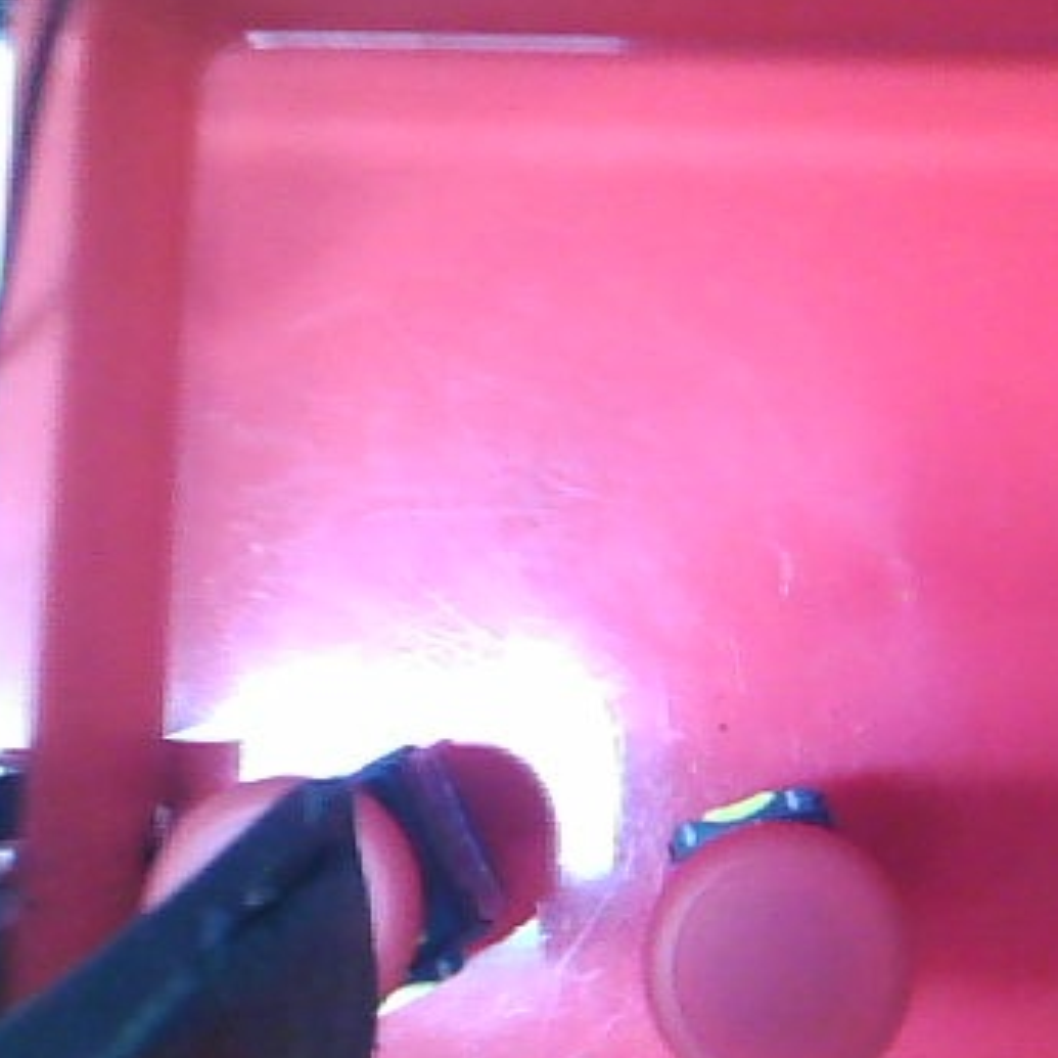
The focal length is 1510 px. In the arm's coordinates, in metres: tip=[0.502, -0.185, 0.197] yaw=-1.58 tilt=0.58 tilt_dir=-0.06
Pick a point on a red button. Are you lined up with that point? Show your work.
Red button: at (780, 961)
Going straight down, the gripper lands at: (757, 845)
Error right in the picture ≈ 0.003 m
Error up in the picture ≈ -0.016 m
Picture right, in the arm's axes = (cos(yaw), sin(yaw)) = (cos(-1.58), sin(-1.58)) = (-0.009, -1.000)
Picture up, in the arm's axes = (-sin(yaw), cos(yaw)) = (1.000, -0.009)
Move = error right × picture right + error up × picture up = 0.003 × (-0.009, -1.000) + (-0.016) × (1.000, -0.009) = (-0.016, -0.003) m
Target = tip + move = (0.502, -0.185) + (-0.016, -0.003) = (0.486, -0.188) m
Distance to move = √((-0.016)² + (-0.003)²) = 0.016 m
Lined up (within 0.02 m)? 0.016 < 0.02, so yes
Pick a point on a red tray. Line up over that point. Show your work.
Red tray: at (1001, 381)
Going straight down, the gripper lands at: (757, 845)
Error right in the picture ≈ 0.052 m
Error up in the picture ≈ 0.086 m
Picture right, in the arm's axes = (cos(yaw), sin(yaw)) = (cos(-1.58), sin(-1.58)) = (-0.009, -1.000)
Picture up, in the arm's axes = (-sin(yaw), cos(yaw)) = (1.000, -0.009)
Move = error right × picture right + error up × picture up = 0.052 × (-0.009, -1.000) + 0.086 × (1.000, -0.009) = (0.086, -0.053) m
Target = tip + move = (0.502, -0.185) + (0.086, -0.053) = (0.588, -0.238) m
Distance to move = √(0.086² + (-0.053)²) = 0.101 m
Lined up before the move (within 0.02 m)? 0.101 ≥ 0.02, so no
